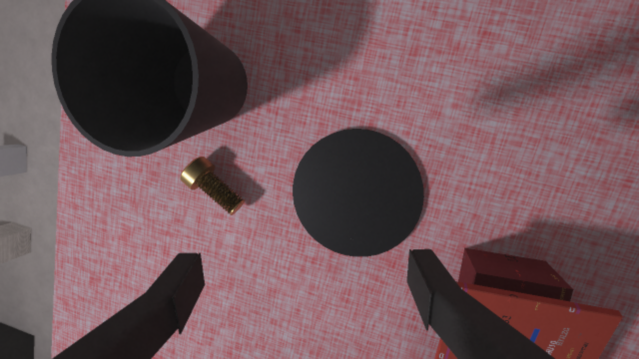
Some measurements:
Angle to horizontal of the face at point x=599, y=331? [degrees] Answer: 15
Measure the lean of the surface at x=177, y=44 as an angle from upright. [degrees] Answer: 9
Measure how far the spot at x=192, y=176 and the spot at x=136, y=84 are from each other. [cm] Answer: 7.0
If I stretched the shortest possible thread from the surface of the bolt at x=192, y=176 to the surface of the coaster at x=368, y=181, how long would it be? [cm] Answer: 3.6
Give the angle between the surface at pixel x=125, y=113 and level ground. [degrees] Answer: 81
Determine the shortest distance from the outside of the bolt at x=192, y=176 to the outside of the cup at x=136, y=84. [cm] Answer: 2.0
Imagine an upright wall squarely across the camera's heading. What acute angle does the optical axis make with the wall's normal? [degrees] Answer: 73
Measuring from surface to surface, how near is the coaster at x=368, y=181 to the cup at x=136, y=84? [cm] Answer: 5.7
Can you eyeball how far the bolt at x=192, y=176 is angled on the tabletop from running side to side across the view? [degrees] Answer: 39
